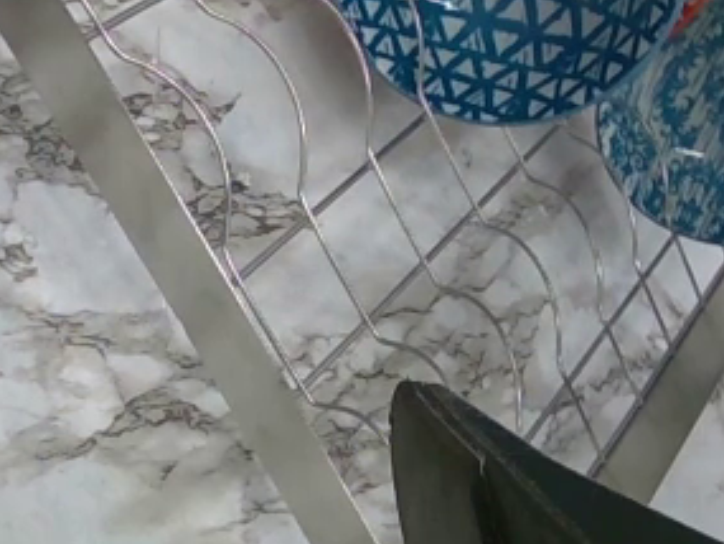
So how far away from us is the point at (532,364) in this picture?
A. 1492 millimetres
B. 2644 millimetres
C. 841 millimetres
D. 475 millimetres
D
So how far away from us is the point at (176,298) in this picture?
A. 264 millimetres
B. 183 millimetres
A
So how far away from us is the point at (346,372) in this picture?
A. 685 millimetres
B. 2135 millimetres
C. 388 millimetres
D. 1209 millimetres
C
So how far away from us is the point at (379,92) in this picture?
A. 423 millimetres
B. 273 millimetres
C. 177 millimetres
D. 653 millimetres
A
So how far away from us is the point at (285,92) in this picture?
A. 726 millimetres
B. 203 millimetres
C. 384 millimetres
C
